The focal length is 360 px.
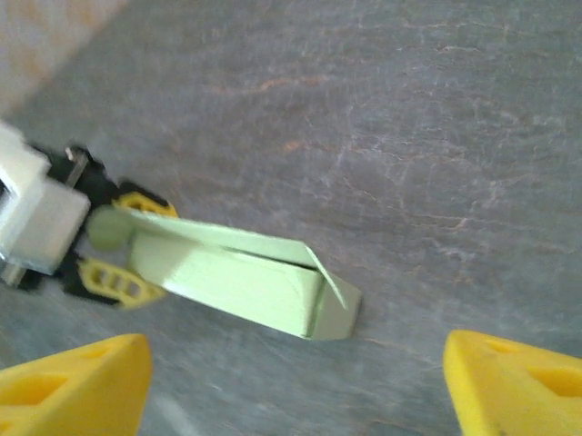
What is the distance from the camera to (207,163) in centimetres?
42.8

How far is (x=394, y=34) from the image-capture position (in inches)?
17.04

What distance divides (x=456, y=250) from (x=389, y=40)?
0.912ft

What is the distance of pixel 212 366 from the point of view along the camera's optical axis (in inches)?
12.27

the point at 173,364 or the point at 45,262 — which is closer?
the point at 45,262

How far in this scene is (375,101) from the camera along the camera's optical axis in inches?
15.52

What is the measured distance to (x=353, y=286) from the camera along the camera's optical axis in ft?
0.935

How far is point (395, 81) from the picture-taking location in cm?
39.8

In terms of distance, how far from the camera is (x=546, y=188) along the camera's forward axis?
296mm

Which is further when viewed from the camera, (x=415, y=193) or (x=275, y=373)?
(x=415, y=193)

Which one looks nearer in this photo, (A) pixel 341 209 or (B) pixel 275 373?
(B) pixel 275 373

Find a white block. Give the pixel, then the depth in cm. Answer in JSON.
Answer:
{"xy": [36, 219], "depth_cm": 17.3}

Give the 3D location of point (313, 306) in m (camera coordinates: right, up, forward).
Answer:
(0.011, -0.053, 0.204)

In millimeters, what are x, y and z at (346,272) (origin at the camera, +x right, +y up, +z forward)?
(46, -51, 315)

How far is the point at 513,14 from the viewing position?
391mm

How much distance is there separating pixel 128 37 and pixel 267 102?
36.6 centimetres

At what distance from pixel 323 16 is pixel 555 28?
10.80 inches

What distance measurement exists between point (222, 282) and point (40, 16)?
70.0 centimetres
